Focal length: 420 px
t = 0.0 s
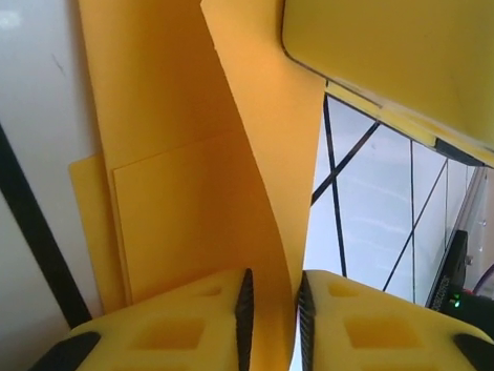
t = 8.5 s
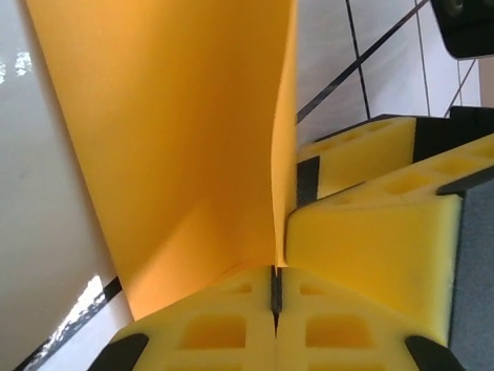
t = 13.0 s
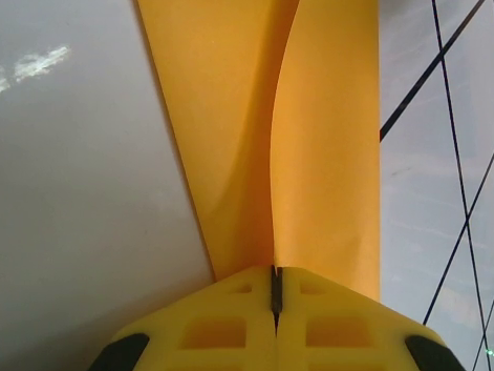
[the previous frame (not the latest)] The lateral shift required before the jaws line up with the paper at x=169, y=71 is 1 inch left.
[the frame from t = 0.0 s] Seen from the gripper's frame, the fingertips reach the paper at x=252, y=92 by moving 0 inches left, 2 inches up and 0 inches back.
